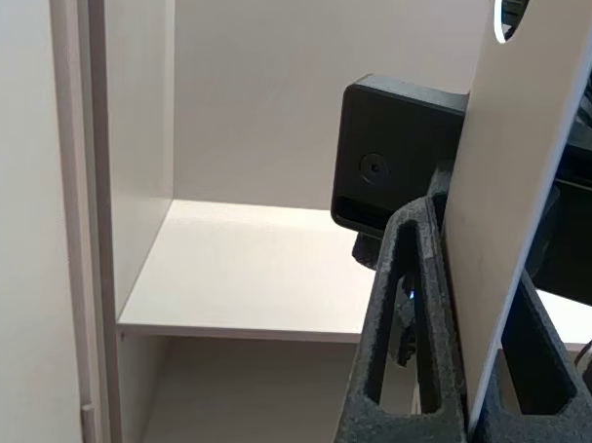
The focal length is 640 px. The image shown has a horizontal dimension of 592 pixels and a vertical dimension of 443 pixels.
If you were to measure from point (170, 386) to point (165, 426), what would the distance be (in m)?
0.111

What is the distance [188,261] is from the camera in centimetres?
110.8

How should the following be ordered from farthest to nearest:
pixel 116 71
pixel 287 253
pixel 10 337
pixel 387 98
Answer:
pixel 287 253 → pixel 116 71 → pixel 10 337 → pixel 387 98

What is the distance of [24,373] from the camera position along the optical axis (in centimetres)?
67.4

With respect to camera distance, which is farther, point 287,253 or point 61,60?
point 287,253

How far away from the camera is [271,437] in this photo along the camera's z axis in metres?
1.201

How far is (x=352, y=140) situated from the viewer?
0.201m

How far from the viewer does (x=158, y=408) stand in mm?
1233

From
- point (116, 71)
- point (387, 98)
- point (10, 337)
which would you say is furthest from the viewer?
point (116, 71)

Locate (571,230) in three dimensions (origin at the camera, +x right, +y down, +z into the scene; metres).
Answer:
(0.084, 0.003, 0.185)

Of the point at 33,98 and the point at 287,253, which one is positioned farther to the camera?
the point at 287,253

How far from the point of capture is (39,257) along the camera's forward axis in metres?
0.706

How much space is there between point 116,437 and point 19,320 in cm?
40.5

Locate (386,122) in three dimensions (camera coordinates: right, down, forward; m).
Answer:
(0.028, -0.030, 0.194)

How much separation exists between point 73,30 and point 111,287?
331 millimetres

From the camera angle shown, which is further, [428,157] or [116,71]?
[116,71]

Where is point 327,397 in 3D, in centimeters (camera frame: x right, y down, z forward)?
(6.9, 37.2, 132.5)

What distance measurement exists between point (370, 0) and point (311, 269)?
524 mm

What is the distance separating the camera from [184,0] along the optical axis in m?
1.212

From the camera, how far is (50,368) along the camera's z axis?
756 millimetres

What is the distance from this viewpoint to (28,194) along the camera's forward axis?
67.0cm

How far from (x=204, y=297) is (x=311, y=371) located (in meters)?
0.471

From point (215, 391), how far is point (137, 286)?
381mm
